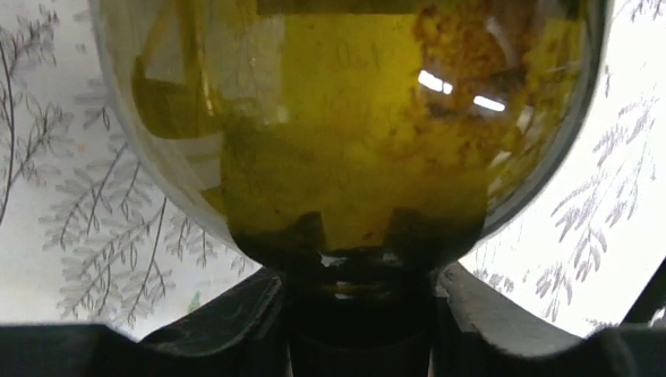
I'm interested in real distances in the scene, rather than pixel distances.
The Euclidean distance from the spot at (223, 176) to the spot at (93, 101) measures 4 inches.
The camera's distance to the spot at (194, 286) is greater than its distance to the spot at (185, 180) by 4 inches.
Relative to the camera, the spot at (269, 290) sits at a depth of 4 inches.
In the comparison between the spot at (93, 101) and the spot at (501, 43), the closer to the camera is the spot at (501, 43).
